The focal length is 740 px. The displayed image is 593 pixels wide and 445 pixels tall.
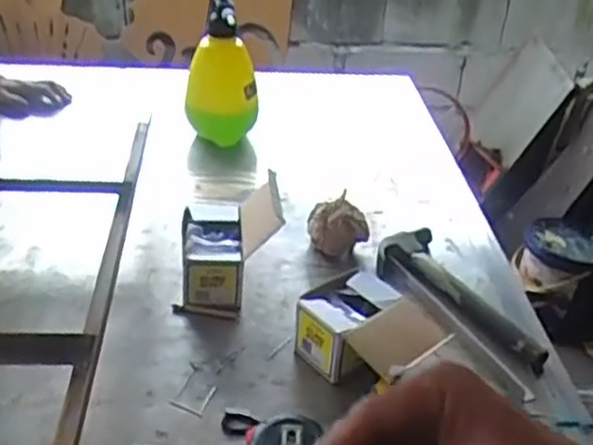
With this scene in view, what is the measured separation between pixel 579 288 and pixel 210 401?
4.451 feet

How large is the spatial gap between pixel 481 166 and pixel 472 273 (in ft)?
4.089

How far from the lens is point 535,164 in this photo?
235.6 centimetres

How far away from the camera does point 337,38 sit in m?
2.487

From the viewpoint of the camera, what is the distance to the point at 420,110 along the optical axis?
160.0 cm

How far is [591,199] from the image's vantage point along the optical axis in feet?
6.945

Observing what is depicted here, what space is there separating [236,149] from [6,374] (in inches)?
25.54

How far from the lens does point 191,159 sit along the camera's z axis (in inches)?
53.08

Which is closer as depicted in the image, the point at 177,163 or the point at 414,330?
the point at 414,330

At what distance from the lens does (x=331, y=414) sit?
0.848 m

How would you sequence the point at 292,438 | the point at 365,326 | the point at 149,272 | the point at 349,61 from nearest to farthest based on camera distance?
the point at 292,438 → the point at 365,326 → the point at 149,272 → the point at 349,61

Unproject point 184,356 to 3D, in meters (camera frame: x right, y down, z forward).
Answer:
(-0.137, 0.165, 0.917)

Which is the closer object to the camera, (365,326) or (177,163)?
(365,326)

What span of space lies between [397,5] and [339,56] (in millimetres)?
299

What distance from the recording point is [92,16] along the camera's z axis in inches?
86.06

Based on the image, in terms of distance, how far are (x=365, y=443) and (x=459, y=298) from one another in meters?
0.725

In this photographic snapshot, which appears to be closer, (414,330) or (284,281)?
(414,330)

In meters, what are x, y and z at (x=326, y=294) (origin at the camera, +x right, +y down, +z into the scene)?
(0.037, 0.090, 0.922)

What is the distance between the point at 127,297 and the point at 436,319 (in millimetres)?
416

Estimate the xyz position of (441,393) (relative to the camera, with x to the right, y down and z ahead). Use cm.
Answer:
(6.6, 7.8, 33.9)

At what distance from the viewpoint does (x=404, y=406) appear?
0.336 m

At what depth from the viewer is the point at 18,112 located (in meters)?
1.398

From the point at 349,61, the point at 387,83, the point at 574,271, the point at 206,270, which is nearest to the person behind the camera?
the point at 206,270
